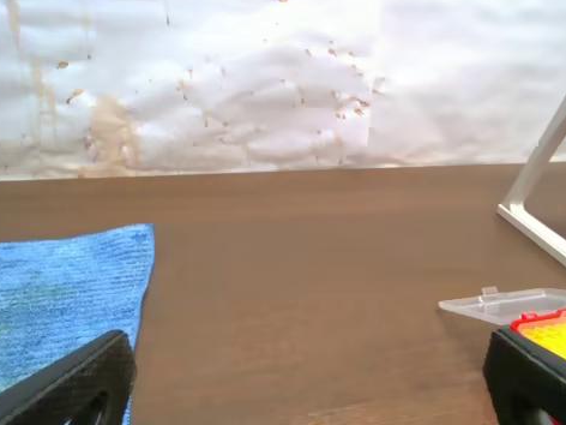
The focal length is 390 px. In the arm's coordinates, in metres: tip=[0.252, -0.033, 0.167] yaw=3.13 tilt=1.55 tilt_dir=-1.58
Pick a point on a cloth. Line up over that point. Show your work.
Cloth: pixel (42, 293)
Where the gripper would land: below the picture
Error right in the picture ≈ -0.244 m
Error up in the picture ≈ 0.198 m
Picture right, in the arm's axes = (cos(yaw), sin(yaw)) = (cos(3.13), sin(3.13)) = (-1.000, 0.012)
Picture up, in the arm's axes = (-sin(yaw), cos(yaw)) = (-0.012, -1.000)
Move = error right * picture right + error up * picture up = -0.244 * (-1.000, 0.012) + 0.198 * (-0.012, -1.000) = (0.242, -0.201) m
Target = tip + move = (0.252, -0.033) + (0.242, -0.201) = (0.494, -0.234) m
Distance to move = sqrt(0.242^2 + (-0.201)^2) = 0.315 m
Lined up already (within 0.02 m)? 0.315 >= 0.02, so no
